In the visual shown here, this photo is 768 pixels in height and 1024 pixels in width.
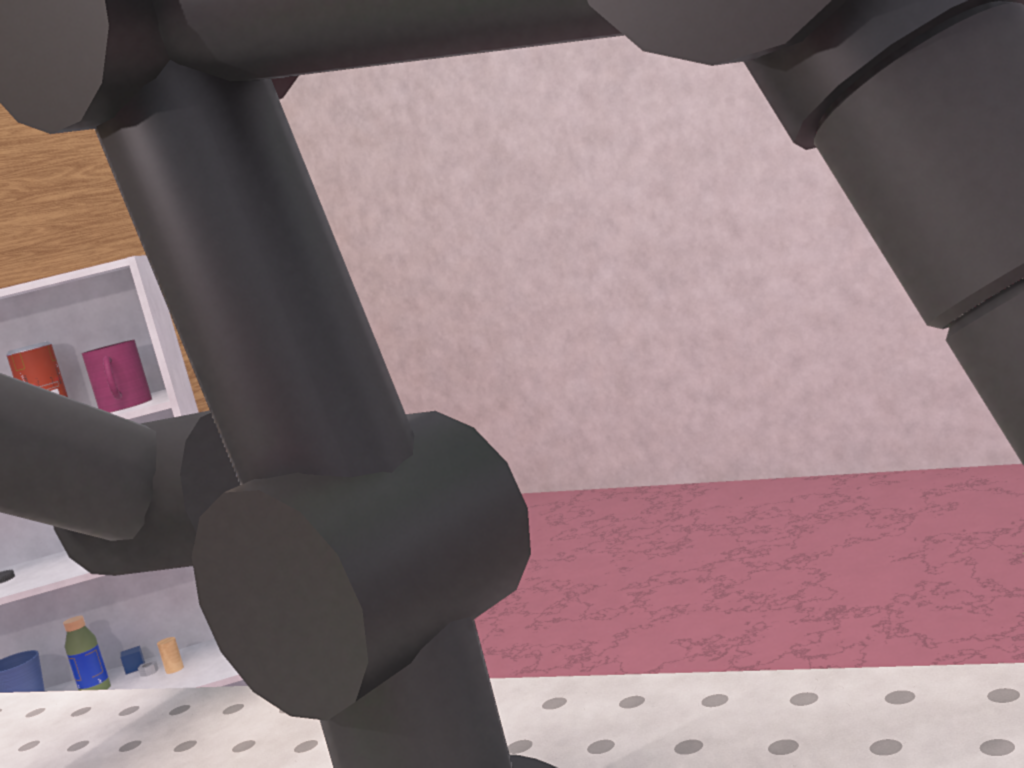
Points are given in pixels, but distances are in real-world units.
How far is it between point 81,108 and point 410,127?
11.876 feet

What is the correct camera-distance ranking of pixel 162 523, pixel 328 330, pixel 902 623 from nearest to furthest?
pixel 328 330 < pixel 162 523 < pixel 902 623

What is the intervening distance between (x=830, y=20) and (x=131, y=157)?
0.941ft

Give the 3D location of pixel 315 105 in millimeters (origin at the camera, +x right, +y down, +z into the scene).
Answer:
(-703, -997, 4200)

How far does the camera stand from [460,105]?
3856 millimetres

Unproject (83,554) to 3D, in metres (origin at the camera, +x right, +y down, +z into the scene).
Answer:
(-0.302, 0.120, 0.827)

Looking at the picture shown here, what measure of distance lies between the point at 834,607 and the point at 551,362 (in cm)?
160.2

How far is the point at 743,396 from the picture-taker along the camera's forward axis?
3.567 meters

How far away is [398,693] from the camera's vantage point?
48.4cm

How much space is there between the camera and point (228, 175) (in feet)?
1.542

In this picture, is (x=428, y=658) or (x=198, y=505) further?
(x=198, y=505)

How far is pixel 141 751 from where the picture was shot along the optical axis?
79.6 centimetres

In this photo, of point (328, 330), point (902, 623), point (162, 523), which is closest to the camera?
point (328, 330)

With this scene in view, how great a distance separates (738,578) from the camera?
283.9 centimetres

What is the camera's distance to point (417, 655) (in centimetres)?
48.5

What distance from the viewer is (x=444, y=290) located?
409.9cm

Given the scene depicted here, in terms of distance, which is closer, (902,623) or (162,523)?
(162,523)

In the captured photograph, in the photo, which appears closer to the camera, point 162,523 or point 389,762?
point 389,762

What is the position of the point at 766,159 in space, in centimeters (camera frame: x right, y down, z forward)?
(72.2, -63.7, 332.9)

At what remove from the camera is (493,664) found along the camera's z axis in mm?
2685

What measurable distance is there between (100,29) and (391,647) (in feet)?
0.851

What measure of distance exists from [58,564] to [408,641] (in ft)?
4.898

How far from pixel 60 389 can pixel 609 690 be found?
130.7 centimetres
